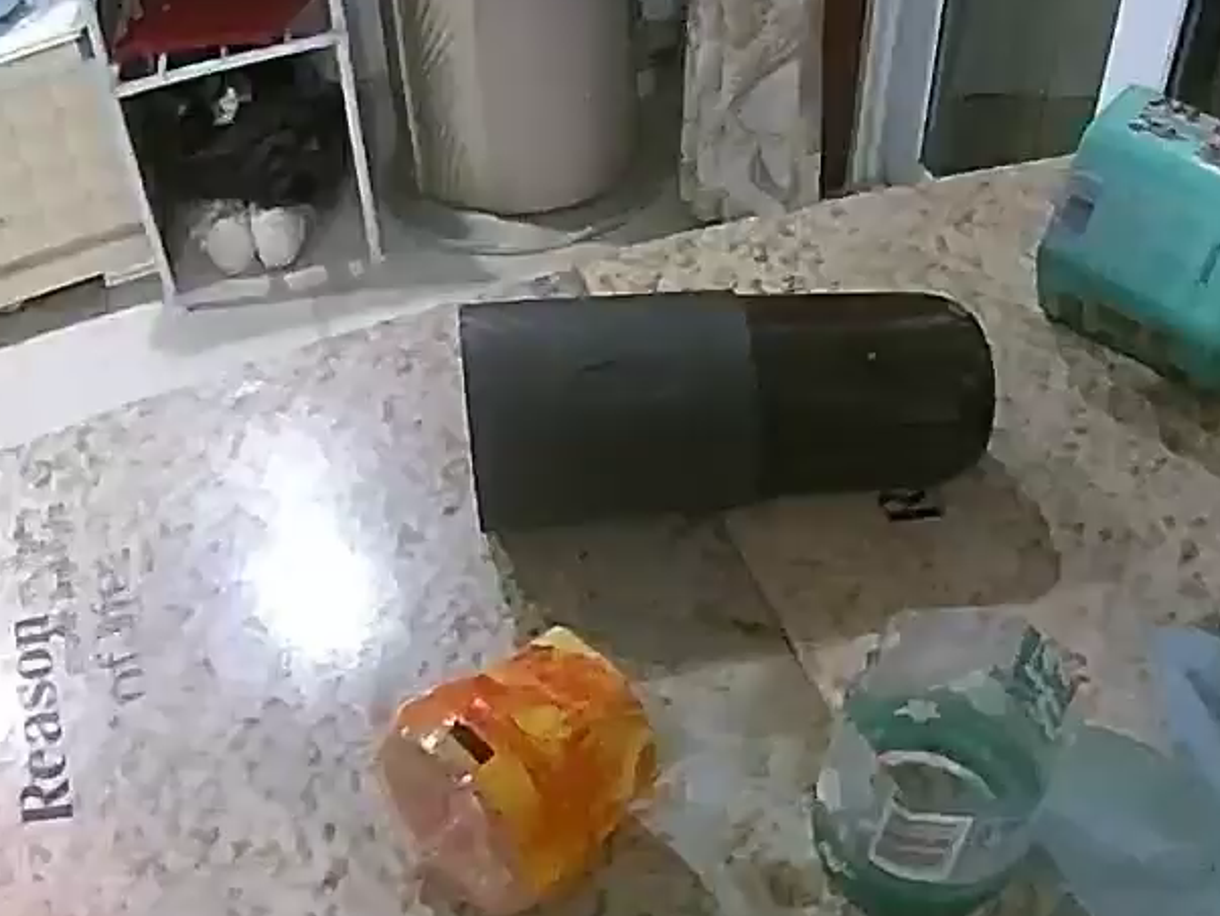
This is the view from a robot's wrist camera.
In the real world, how long is the black cylinder at (649, 404)? A rough figure will do. Answer in a sentence.
Answer: The real-world length of the black cylinder at (649, 404) comes to approximately 18 cm.
What's the distance to the teal tin from the camera position? A rough figure will do. Answer in a sentence.
Answer: As far as I can tell, the teal tin is 43 cm from the camera.
With the gripper opened to 20 cm, will the black cylinder at (649, 404) fit between the fingers?
Answer: Yes.
